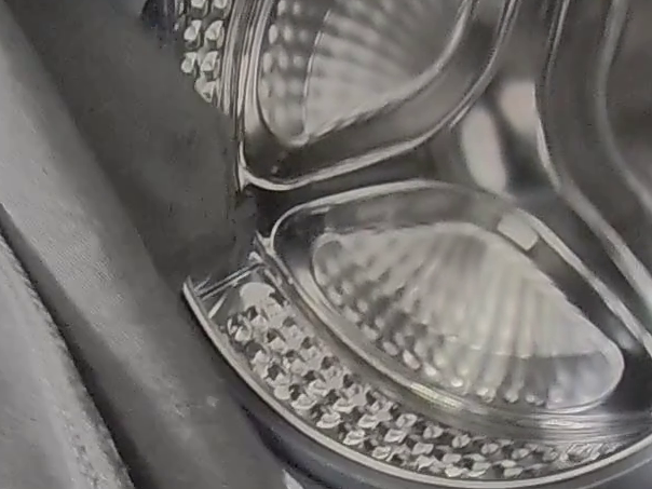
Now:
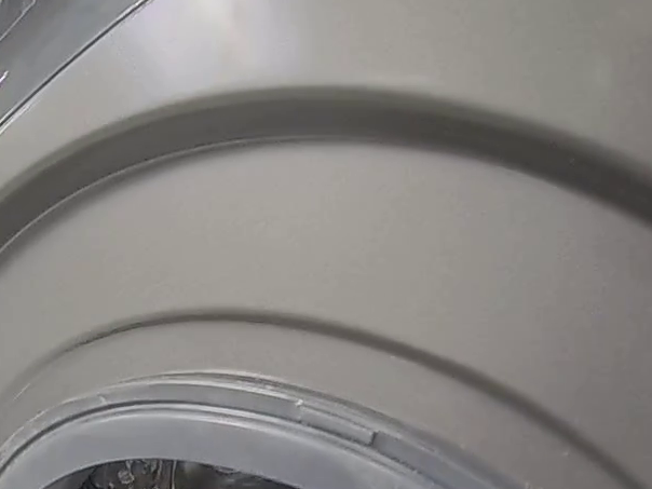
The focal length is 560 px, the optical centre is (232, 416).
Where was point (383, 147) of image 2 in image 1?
out of view
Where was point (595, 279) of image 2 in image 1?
out of view
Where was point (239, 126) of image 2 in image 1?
out of view
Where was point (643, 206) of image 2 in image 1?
out of view
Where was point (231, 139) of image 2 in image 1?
out of view
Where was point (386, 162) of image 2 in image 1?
out of view
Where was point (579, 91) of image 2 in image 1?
out of view
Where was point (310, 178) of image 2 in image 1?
out of view
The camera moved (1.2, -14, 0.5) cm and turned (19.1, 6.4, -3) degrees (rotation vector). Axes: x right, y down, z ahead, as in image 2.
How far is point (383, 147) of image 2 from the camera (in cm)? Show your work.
Match in image 1: out of view, so can't triangulate
Depth ~ 10.6 cm
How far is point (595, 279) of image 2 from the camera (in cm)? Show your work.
Match in image 1: out of view, so can't triangulate
Depth ~ 9.2 cm
